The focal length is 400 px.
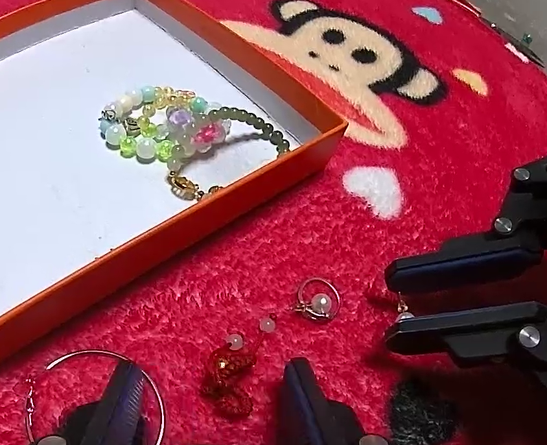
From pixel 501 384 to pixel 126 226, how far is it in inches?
6.88

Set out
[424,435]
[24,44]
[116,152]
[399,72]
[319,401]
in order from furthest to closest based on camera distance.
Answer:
[399,72] → [24,44] → [116,152] → [424,435] → [319,401]

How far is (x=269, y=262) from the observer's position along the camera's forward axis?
15.9cm

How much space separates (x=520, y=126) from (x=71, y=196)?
299mm

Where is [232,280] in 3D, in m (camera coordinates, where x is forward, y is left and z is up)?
(0.151, 0.015, -0.022)

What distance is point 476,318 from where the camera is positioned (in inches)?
4.41

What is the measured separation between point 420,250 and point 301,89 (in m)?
0.092

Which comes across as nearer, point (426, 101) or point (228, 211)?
point (228, 211)

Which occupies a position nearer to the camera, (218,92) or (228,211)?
(228,211)

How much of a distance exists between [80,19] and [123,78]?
7.6 centimetres

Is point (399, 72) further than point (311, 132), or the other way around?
point (399, 72)

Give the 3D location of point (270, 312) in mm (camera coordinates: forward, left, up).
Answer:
(147, 1, -33)

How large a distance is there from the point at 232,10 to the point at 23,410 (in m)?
0.278

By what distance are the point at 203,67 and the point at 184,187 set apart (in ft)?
0.304

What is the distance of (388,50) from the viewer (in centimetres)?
26.7

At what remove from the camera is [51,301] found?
4.19 inches

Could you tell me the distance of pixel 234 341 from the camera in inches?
5.36

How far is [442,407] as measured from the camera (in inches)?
5.33

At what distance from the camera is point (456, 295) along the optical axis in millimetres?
167

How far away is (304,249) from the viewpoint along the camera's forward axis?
0.166 m

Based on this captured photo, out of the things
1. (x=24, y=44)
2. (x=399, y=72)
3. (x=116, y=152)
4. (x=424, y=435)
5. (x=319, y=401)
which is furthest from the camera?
(x=399, y=72)

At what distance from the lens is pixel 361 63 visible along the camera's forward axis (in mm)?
252

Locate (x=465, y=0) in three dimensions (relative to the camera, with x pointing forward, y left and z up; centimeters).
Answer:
(40.1, -24.8, 27.9)
